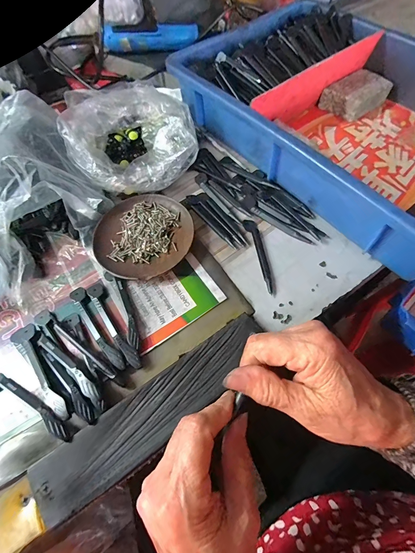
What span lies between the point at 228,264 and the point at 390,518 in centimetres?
29.4

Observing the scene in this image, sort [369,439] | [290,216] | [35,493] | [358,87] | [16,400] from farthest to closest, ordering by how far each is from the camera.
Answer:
[358,87]
[290,216]
[16,400]
[35,493]
[369,439]

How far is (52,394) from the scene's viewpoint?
0.243m

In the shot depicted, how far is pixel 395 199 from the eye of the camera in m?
0.359

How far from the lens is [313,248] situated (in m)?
0.325

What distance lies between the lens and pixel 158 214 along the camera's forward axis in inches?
13.46

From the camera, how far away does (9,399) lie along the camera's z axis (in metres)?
0.262

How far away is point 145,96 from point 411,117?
39.5 cm

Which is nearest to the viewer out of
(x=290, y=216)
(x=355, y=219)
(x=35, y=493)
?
(x=35, y=493)

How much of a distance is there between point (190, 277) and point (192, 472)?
19.3cm

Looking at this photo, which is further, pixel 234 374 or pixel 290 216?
pixel 290 216

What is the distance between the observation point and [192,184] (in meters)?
0.386

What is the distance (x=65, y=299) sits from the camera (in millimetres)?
310

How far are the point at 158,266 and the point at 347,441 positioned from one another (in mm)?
226

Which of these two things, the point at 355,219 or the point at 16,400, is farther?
the point at 355,219

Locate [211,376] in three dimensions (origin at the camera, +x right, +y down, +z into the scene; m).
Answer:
(0.003, 0.091, 0.257)

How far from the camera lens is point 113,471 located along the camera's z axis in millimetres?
227

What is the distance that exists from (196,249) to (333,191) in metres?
0.160

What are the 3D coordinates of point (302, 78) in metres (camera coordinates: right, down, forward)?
(0.126, -0.261, 0.374)

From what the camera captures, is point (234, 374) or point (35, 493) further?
point (35, 493)

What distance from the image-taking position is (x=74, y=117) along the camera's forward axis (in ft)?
1.128

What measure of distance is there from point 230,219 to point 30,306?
24.7cm

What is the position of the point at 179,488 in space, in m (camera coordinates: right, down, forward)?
(-0.015, 0.112, 0.150)
